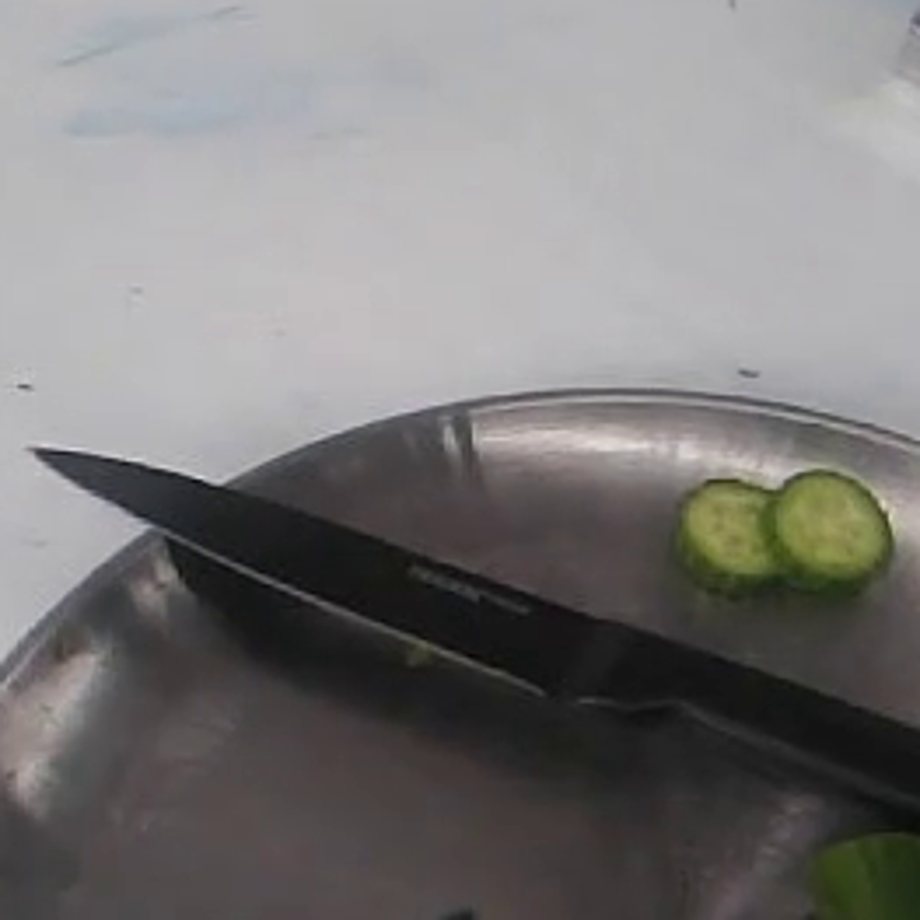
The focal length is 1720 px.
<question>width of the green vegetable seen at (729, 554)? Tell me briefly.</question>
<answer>About 0.018 metres, judging by the image.</answer>
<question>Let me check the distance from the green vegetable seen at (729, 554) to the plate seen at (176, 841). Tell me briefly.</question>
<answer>Close to 0.124 metres.</answer>
